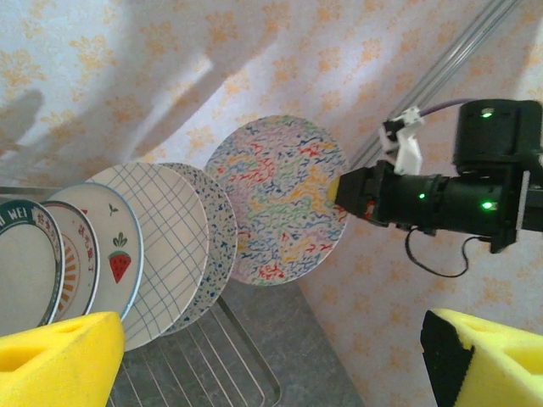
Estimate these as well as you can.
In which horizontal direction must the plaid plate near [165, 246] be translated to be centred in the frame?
right

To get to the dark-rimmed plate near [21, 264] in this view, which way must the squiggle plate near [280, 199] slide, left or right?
left

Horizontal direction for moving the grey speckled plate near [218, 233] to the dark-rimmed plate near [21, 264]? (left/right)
left

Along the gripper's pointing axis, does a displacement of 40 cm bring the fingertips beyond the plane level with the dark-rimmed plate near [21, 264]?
yes

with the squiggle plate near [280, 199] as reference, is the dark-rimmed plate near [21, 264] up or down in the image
down

